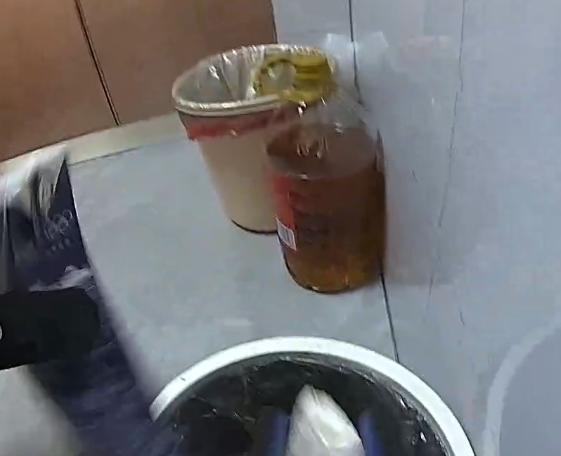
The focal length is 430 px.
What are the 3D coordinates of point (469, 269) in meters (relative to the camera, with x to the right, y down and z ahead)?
(0.117, 0.023, 0.251)

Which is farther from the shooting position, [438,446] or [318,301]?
[318,301]

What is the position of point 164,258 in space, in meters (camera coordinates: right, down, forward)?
(-0.222, 0.053, 0.807)

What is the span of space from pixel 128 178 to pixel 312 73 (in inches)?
27.17

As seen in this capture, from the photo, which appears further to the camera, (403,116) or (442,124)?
(403,116)

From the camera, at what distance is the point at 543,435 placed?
0.147 m

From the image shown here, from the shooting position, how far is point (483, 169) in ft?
0.701

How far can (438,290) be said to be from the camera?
1.102 ft

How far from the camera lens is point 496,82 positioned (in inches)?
7.06

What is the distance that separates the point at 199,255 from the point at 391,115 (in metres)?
0.457

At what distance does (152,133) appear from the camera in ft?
3.682

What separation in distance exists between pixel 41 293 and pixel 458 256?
25.3 centimetres

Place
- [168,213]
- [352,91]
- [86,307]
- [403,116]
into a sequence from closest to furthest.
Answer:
[86,307] < [403,116] < [352,91] < [168,213]

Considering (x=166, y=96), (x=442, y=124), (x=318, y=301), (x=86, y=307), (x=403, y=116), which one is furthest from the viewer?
(x=166, y=96)

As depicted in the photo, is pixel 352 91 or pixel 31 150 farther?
pixel 31 150

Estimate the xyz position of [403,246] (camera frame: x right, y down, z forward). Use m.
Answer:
(0.139, 0.019, 0.479)

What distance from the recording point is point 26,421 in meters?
0.588

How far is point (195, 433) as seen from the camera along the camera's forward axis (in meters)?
0.303

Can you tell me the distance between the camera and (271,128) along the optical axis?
611mm

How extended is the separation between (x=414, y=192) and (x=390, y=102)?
0.134 m

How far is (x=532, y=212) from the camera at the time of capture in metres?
0.160

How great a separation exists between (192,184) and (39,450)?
63.7 cm

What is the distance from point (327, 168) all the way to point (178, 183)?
1.726 ft
